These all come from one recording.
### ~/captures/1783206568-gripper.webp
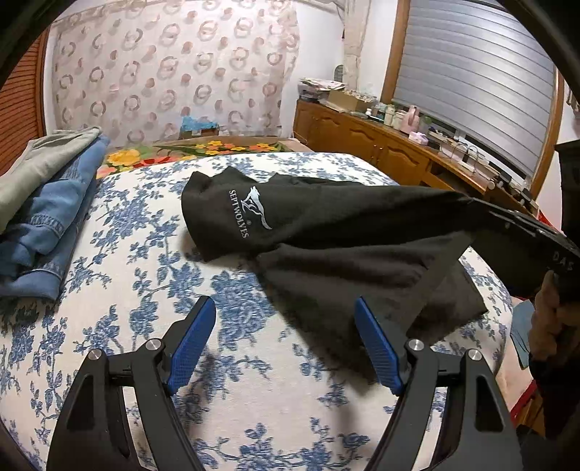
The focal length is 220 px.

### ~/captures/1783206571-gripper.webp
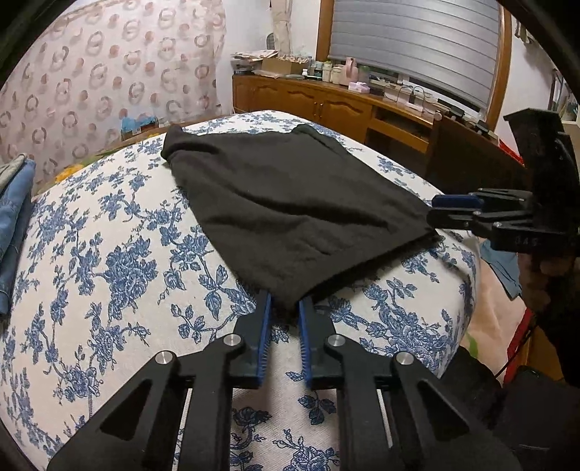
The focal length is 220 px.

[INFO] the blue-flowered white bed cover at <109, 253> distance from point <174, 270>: 0.068m.
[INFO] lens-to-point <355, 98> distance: 1.087m.
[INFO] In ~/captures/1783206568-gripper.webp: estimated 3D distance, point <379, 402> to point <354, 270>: 0.097m.
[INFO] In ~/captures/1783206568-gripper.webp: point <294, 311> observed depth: 0.160m.
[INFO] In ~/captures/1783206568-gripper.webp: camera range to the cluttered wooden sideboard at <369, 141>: 1.394m.
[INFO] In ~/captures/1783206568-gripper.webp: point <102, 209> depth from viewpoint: 0.208m.
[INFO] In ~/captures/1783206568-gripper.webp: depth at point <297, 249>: 0.163m.
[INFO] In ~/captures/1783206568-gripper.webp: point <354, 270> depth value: 0.144m.
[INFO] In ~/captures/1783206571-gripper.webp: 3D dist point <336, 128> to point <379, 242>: 1.383m.
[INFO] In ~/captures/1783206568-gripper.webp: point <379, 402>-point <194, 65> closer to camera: Point <379, 402>.
